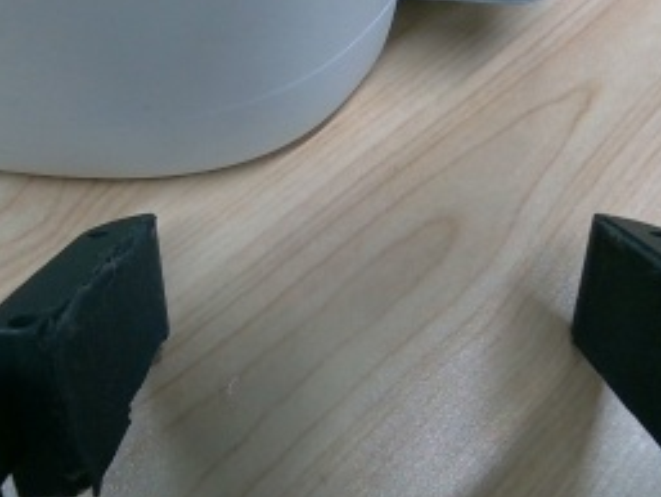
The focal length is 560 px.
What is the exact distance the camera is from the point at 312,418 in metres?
0.098

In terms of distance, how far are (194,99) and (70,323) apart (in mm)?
49

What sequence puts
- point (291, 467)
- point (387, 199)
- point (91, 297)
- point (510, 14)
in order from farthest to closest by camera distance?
point (510, 14) → point (387, 199) → point (291, 467) → point (91, 297)

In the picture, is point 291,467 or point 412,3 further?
point 412,3

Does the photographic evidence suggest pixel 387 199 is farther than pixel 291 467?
Yes

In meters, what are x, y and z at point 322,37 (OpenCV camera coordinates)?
(-0.001, -0.037, 0.100)

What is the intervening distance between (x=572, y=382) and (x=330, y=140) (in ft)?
0.227

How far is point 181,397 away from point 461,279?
2.25 inches

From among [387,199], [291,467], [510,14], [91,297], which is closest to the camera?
[91,297]

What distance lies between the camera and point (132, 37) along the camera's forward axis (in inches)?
3.44

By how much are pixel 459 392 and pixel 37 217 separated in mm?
91

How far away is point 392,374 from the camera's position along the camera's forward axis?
10.1 centimetres

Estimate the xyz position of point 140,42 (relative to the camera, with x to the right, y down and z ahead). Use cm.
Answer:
(-3.0, -3.2, 8.8)

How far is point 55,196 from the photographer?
117mm

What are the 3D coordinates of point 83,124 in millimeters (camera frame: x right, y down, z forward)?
(-45, -22, 102)

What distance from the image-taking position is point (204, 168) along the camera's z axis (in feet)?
0.380

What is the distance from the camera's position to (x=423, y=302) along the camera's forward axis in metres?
0.107

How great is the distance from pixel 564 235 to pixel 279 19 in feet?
0.228

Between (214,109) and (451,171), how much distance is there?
5.1 cm

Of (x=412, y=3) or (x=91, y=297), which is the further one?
(x=412, y=3)

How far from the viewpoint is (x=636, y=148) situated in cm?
12.3

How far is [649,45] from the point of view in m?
0.137

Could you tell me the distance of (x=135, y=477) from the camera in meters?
0.093
